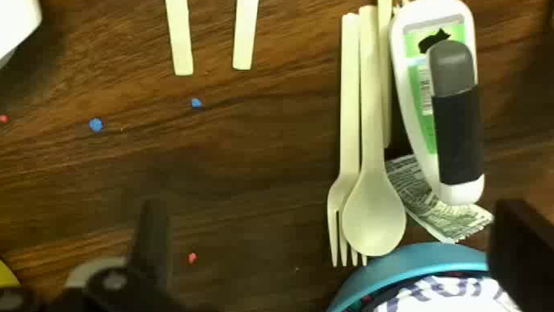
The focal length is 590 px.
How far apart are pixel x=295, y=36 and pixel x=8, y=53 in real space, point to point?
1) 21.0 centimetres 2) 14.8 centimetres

2

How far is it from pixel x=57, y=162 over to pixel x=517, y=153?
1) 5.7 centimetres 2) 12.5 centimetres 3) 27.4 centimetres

3

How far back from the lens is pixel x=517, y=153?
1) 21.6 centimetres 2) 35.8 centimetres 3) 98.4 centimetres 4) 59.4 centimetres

2

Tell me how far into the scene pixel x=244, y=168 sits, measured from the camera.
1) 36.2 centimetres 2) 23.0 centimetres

1

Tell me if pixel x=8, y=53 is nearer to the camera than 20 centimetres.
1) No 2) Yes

1

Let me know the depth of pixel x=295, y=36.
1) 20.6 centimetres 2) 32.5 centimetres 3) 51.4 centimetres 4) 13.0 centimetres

2

